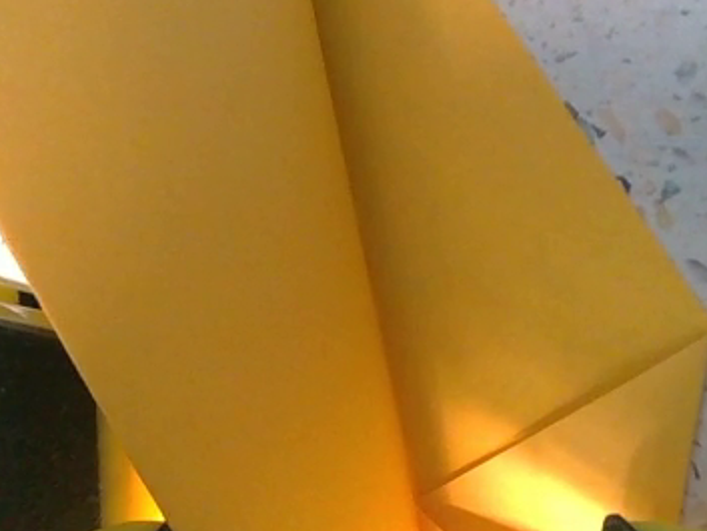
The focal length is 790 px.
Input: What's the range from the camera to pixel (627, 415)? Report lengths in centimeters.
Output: That's 9.7 centimeters.
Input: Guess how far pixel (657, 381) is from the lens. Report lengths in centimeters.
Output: Roughly 9.4 centimeters from the viewpoint.
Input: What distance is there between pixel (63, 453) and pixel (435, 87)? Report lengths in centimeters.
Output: About 6.8 centimeters apart.
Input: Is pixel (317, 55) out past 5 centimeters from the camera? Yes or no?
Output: yes
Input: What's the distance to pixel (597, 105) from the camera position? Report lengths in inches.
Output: About 3.7 inches.
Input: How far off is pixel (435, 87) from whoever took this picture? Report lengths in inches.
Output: Looks like 4.4 inches.
